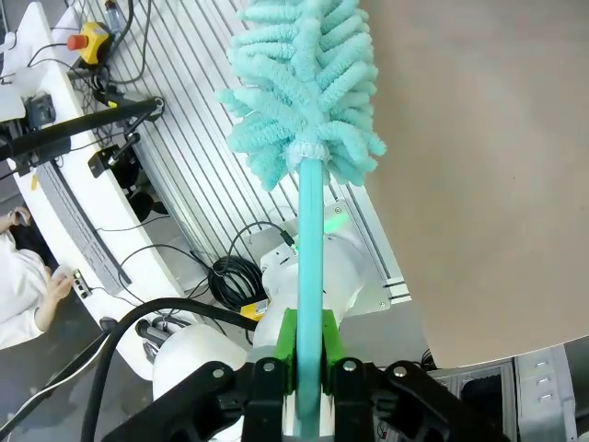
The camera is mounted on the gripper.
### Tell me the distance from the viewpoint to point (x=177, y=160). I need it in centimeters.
That's 71.6 centimeters.

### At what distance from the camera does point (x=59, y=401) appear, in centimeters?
148.4 centimeters or so.

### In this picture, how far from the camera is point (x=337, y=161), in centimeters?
It's about 12.9 centimeters away.

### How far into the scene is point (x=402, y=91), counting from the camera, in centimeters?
33.0 centimeters.

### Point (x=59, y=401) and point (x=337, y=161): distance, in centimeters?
I'd say 220.1 centimeters.

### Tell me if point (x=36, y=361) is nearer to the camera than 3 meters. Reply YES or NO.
YES

